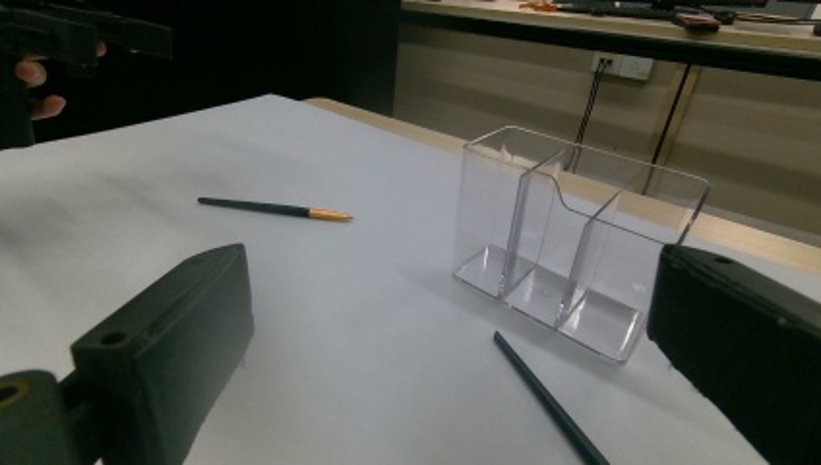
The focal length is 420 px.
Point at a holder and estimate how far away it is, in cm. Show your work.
Position in the image: (550, 256)
Edges: (519, 311), (595, 150)
Size in pixels = √((595 − 519)² + (311 − 150)²) = 178 px
Actual size ≈ 11.3 cm
Depth = focal length × actual size / size in pixels = 420 × 11.3 / 178 = 26.7 cm
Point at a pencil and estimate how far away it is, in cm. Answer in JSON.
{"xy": [277, 208], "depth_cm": 37.4}
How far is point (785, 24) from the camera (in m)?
1.242
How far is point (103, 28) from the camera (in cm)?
31.8
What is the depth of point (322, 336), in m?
0.256
